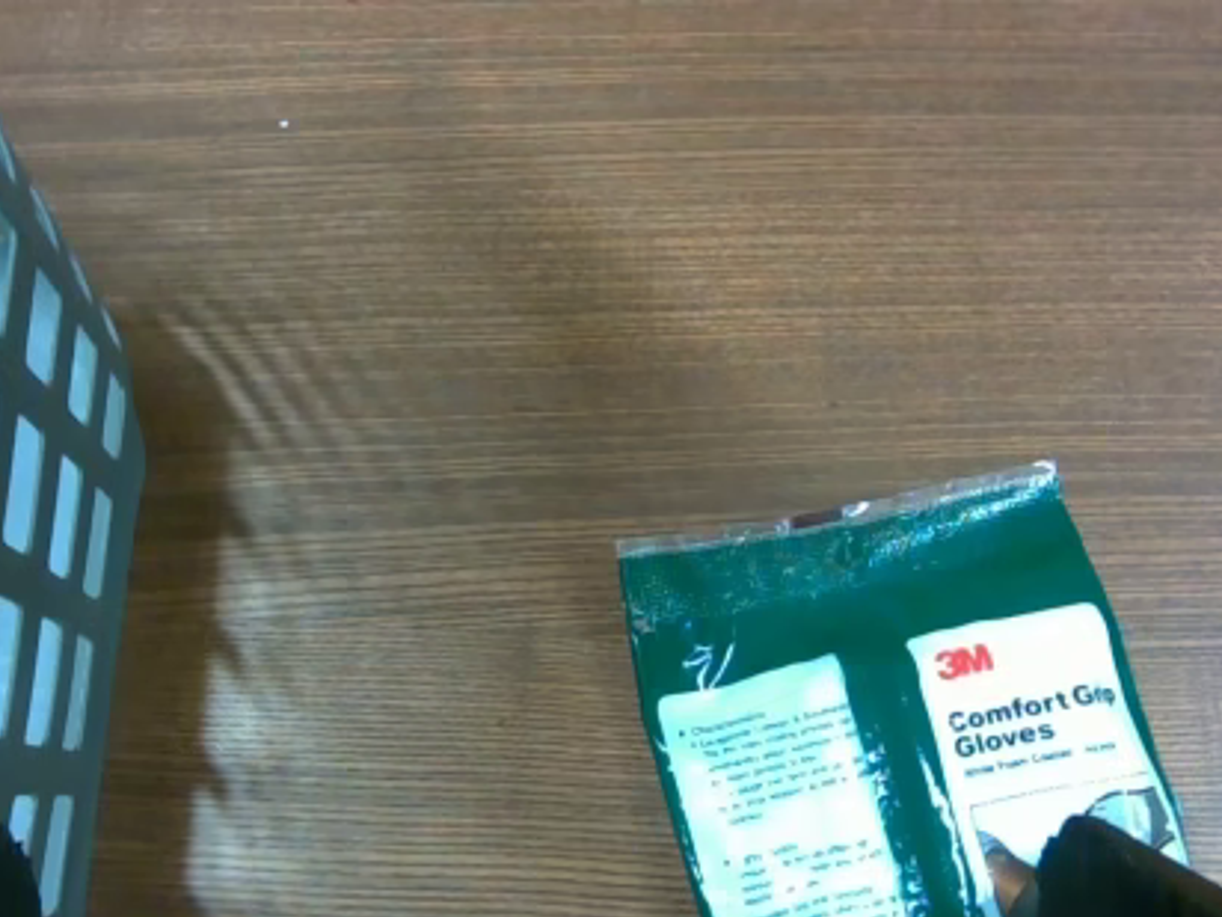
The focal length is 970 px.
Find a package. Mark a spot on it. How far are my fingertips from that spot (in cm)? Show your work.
Where the fingertips would meet: pixel (532, 878), depth ~ 9.5 cm
Package: pixel (888, 687), depth ~ 26.0 cm
Ahead = object depth - fingertip depth = 26.0 - 9.5 = 16.5 cm
Right of the fingertips ~ 9.5 cm
Down from the fingertips ~ 0.7 cm
Distance = sqrt(ahead**2 + right**2 + down**2) = sqrt(16.5**2 + 9.5**2 + 0.7**2) = 19.1 cm
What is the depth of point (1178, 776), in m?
0.268
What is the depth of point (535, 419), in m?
0.298
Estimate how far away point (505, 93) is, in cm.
33.0
